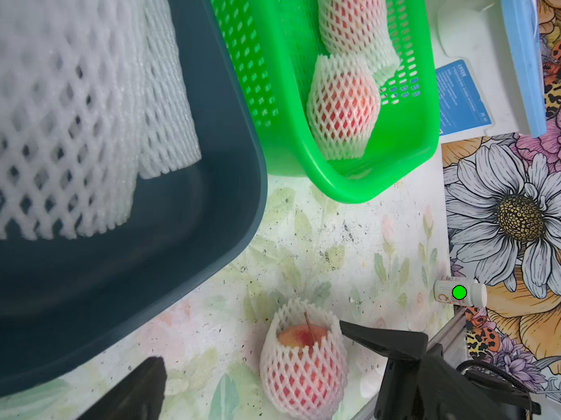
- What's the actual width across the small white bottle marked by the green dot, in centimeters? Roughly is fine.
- 5 centimeters
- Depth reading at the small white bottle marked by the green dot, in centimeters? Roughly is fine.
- 51 centimeters
